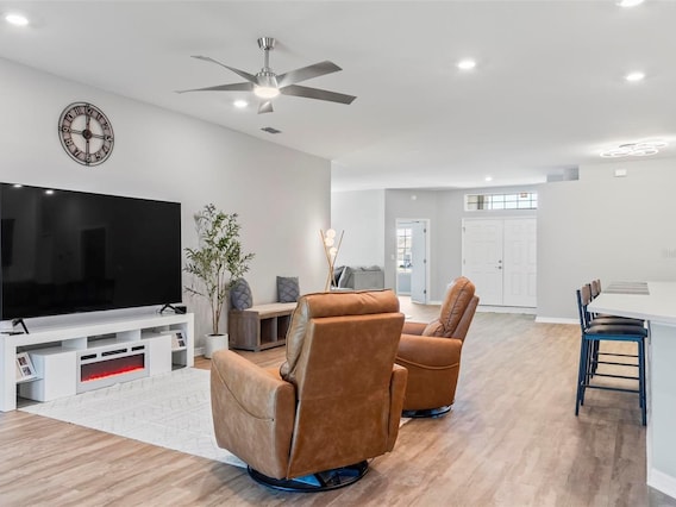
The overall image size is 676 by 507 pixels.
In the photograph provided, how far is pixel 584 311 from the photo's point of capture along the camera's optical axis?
167 inches

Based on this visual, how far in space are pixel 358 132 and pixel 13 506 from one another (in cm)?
548

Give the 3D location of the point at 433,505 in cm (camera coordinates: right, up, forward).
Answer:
(46, -120, 250)

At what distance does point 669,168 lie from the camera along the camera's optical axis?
8461mm

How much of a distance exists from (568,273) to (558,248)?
1.51 feet

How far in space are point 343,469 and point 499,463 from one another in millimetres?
914

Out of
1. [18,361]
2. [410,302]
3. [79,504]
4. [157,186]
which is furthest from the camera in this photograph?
[410,302]

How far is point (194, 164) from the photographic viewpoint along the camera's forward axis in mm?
6077

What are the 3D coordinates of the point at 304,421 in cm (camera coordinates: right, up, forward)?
(-16, -80, 248)

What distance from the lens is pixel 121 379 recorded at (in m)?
4.77

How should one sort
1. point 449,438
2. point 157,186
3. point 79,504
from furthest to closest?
point 157,186
point 449,438
point 79,504

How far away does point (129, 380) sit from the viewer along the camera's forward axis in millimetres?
4831

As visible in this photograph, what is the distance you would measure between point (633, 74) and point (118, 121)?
4.80 metres

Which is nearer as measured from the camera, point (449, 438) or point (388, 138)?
point (449, 438)

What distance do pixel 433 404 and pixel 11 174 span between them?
12.7 feet

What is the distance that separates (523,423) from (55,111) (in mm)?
4669

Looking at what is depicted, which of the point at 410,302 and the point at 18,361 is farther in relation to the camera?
the point at 410,302

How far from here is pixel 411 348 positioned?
148 inches

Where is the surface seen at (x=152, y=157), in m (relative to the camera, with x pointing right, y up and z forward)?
(-1.98, 1.03, 5.55)

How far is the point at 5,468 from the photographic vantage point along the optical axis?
9.47ft

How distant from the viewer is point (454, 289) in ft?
12.8

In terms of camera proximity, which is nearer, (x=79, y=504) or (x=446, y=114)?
(x=79, y=504)

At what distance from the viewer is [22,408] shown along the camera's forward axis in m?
3.98
